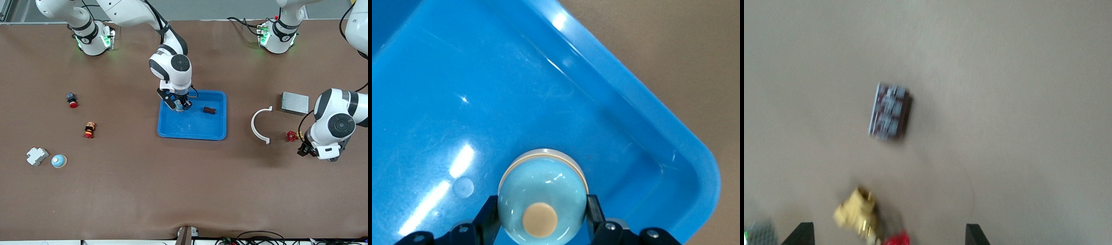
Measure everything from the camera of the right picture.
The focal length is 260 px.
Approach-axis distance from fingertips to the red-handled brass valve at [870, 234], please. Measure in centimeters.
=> 6.4 centimeters
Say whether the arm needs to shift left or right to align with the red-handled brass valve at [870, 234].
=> Left
